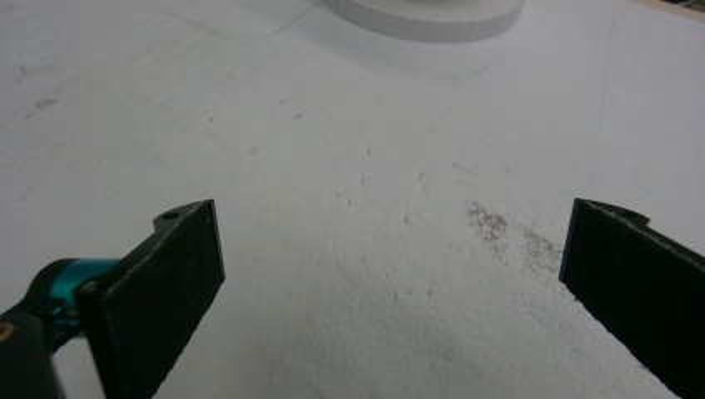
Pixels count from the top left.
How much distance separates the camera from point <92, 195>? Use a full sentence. The camera sees point <92, 195> at a depth of 15.2 centimetres.
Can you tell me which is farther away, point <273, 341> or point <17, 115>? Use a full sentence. Comparing how far point <273, 341> and point <17, 115> are from the camera, the farther is point <17, 115>.
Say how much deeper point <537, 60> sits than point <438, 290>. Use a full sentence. Behind point <438, 290>, at a greater camera distance, sits point <537, 60>, by 10.1 centimetres.
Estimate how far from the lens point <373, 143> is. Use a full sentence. Point <373, 143> has a depth from the camera of 18.4 centimetres.
